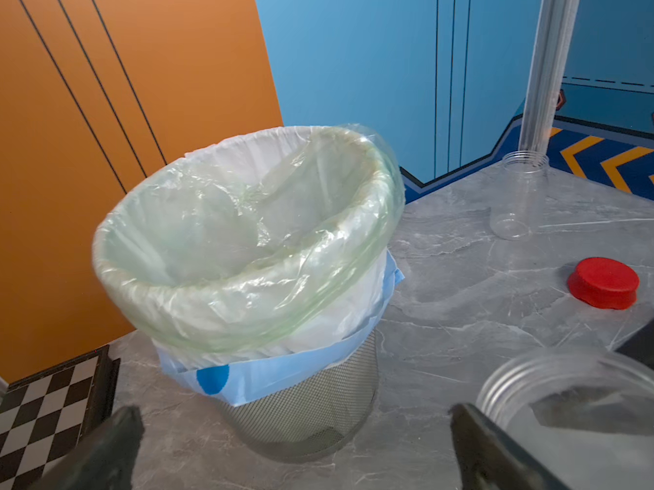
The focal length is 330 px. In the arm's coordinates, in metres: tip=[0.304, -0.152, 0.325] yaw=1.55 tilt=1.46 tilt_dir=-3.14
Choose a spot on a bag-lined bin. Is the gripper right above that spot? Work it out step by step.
Bag-lined bin: at (246, 299)
Where the gripper would land: below the image
Offset right in the image ~ -0.038 m
Offset up in the image ~ 0.088 m
Image right, in the arm's axes = (cos(yaw), sin(yaw)) = (cos(1.55), sin(1.55)) = (0.021, 1.000)
Image up, in the arm's axes = (-sin(yaw), cos(yaw)) = (-1.000, 0.021)
Move = offset right * image right + offset up * image up = -0.038 * (0.021, 1.000) + 0.088 * (-1.000, 0.021) = (-0.089, -0.036) m
Target = tip + move = (0.304, -0.152) + (-0.089, -0.036) = (0.215, -0.188) m
Length of the move = sqrt((-0.089)**2 + (-0.036)**2) = 0.096 m
Lined up (within 0.02 m)? 0.096 >= 0.02, so no
